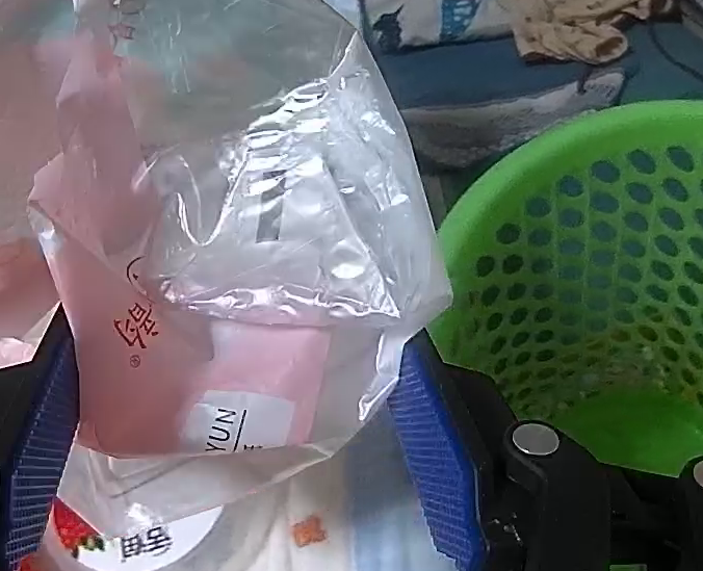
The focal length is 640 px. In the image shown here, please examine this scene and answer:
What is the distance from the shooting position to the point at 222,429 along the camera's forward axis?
0.381ft

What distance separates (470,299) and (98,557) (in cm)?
18.8

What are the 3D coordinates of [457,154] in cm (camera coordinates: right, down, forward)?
(14.1, -16.7, 82.6)

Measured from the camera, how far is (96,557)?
20.6cm

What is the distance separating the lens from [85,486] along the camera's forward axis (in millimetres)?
130

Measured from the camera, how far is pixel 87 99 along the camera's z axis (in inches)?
4.15

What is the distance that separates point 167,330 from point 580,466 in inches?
2.93

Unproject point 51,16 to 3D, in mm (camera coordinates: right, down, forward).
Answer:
(-54, -48, 100)

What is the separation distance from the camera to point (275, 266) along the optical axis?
11.8 centimetres

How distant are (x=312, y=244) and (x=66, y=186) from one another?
1.82 inches

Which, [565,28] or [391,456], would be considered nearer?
[391,456]

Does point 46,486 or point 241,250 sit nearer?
point 46,486

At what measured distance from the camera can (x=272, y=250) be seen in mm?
118

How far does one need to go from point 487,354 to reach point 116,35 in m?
0.262

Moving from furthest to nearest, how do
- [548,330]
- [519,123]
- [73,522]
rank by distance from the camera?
[519,123] > [548,330] > [73,522]

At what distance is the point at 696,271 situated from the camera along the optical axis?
35.9cm

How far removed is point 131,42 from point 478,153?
2.467 feet

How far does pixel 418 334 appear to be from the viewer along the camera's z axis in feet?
0.378

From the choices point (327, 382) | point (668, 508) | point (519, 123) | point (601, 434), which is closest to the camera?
point (668, 508)

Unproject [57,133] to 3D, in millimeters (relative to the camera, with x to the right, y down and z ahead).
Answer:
(-54, -27, 107)

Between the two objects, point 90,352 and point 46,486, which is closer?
point 46,486

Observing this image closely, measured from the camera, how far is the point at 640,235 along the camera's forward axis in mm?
352

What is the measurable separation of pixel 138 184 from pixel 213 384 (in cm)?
4.0
